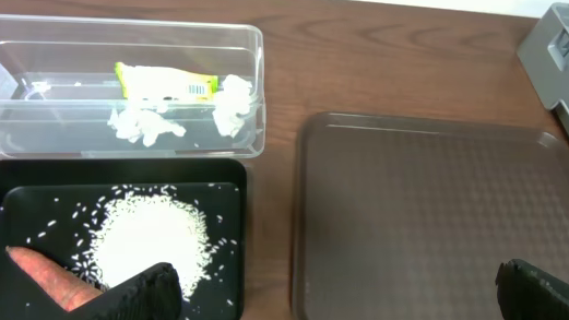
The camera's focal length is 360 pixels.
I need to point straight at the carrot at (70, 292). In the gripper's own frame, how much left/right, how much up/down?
24.7cm left, 18.6cm down
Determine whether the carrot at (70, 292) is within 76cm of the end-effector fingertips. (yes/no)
yes
